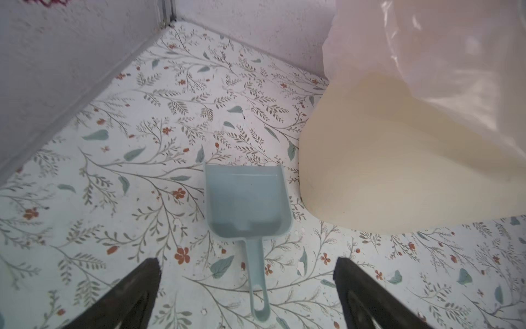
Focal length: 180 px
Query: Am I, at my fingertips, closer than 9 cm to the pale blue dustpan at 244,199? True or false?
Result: false
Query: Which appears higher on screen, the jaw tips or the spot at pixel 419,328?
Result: the jaw tips
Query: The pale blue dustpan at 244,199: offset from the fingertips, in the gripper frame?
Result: left by 0.1 cm, down by 8.2 cm and forward by 16.5 cm
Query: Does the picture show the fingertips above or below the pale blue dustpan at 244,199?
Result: below
